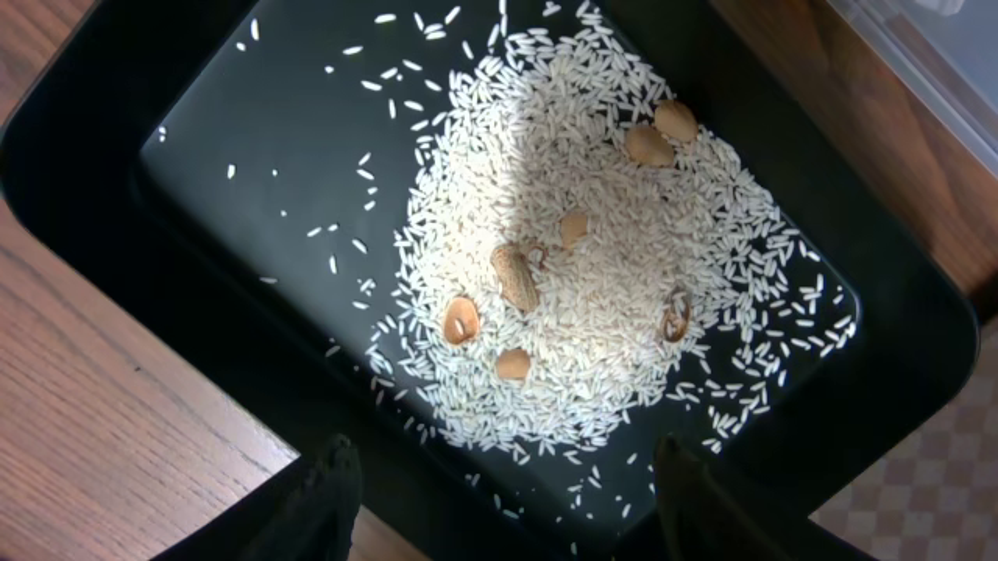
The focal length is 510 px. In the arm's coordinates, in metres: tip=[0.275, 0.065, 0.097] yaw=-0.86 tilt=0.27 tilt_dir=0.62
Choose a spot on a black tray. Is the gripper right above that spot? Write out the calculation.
Black tray: pixel (147, 251)
Going straight down, the gripper lands at: (493, 319)
Error right in the picture ≈ -0.123 m
Error up in the picture ≈ 0.027 m
Picture right, in the arm's axes = (cos(yaw), sin(yaw)) = (cos(-0.86), sin(-0.86)) = (0.652, -0.758)
Picture up, in the arm's axes = (-sin(yaw), cos(yaw)) = (0.758, 0.652)
Move = error right × picture right + error up × picture up = -0.123 × (0.652, -0.758) + 0.027 × (0.758, 0.652) = (-0.060, 0.111) m
Goal = tip + move = (0.275, 0.065) + (-0.060, 0.111) = (0.215, 0.176) m
Distance to move = √((-0.060)² + 0.111²) = 0.126 m
Lined up (within 0.02 m)? 0.126 ≥ 0.02, so no
